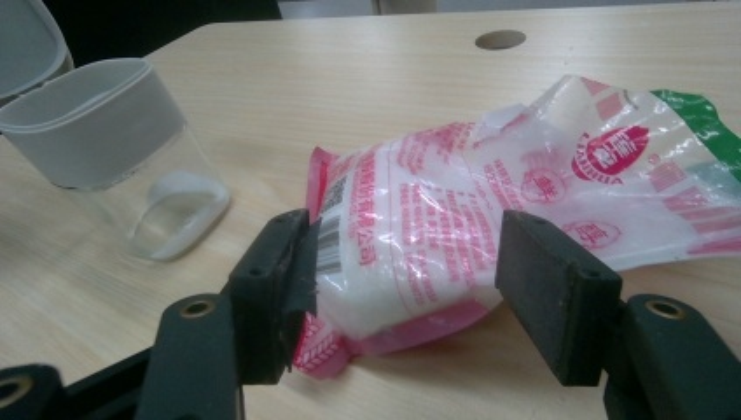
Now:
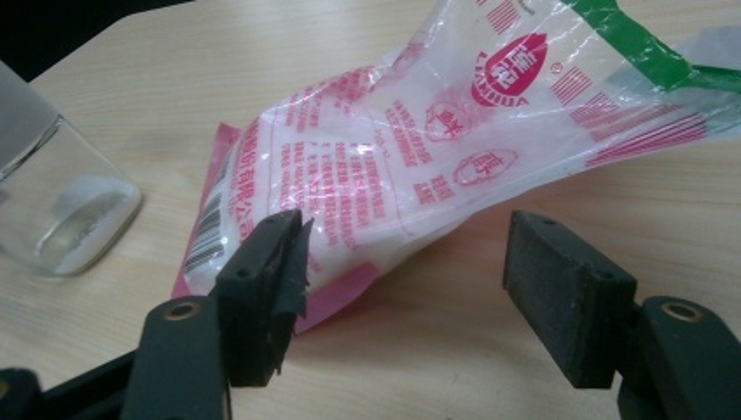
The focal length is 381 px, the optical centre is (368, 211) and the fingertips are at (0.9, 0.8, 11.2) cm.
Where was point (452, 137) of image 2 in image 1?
[546, 200]
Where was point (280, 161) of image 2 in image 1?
[399, 198]
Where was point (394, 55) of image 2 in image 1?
[499, 119]
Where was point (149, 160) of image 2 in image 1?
[234, 165]
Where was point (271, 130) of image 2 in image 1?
[388, 168]
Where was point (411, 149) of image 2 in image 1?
[510, 205]
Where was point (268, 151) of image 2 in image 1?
[386, 187]
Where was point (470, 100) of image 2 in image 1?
[569, 172]
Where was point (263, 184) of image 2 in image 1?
[383, 216]
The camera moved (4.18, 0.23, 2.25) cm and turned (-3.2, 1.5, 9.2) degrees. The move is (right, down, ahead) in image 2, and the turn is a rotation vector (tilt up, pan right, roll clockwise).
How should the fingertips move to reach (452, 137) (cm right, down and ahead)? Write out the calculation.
In image 1: (546, 200)
Lens distortion: small
With the camera's turn undone = (546, 200) rotated by (3.2, -1.5, -9.2) degrees = (529, 152)
Shift in x = 529 - 452 = 77 px
Pixels from centre = 529 - 368 = 161 px
Depth = (focal length · move right - pixels from centre · move ahead) / shift = (381 · 4.18 - 161 · 2.25) / 77 = (1592.58 - 362.25) / 77 = 1230.33 / 77 = 16.0 cm
Right of the camera = (x - centre x) · depth / focal length = (452 - 368) · 16.0 / 381 = 3.5 cm
Down from the camera = (y - centre y) · depth / focal length = (137 - 211) · 16.0 / 381 = -3.1 cm
From the fingertips = (right, down, depth) - fingertips = (3.5, -3.1, 16.0) - (0.9, 0.8, 11.2) = (2.6, -3.9, 4.8) cm
Between the fingers? no
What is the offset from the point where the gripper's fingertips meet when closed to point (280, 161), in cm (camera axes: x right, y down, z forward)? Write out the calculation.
In image 1: (399, 198)
Lens distortion: small
With the camera's turn undone = (399, 198) rotated by (3.2, -1.5, -9.2) degrees = (385, 173)
Shift in x = 385 - 280 = 105 px
Pixels from centre = 385 - 368 = 17 px
Depth = (focal length · move right - pixels from centre · move ahead) / shift = (381 · 4.18 - 17 · 2.25) / 105 = (1592.58 - 38.25) / 105 = 1554.33 / 105 = 14.8 cm
Right of the camera = (x - centre x) · depth / focal length = (280 - 368) · 14.8 / 381 = -3.4 cm
Down from the camera = (y - centre y) · depth / focal length = (161 - 211) · 14.8 / 381 = -1.9 cm
From the fingertips = (right, down, depth) - fingertips = (-3.4, -1.9, 14.8) - (0.9, 0.8, 11.2) = (-4.3, -2.7, 3.6) cm
Between the fingers? no
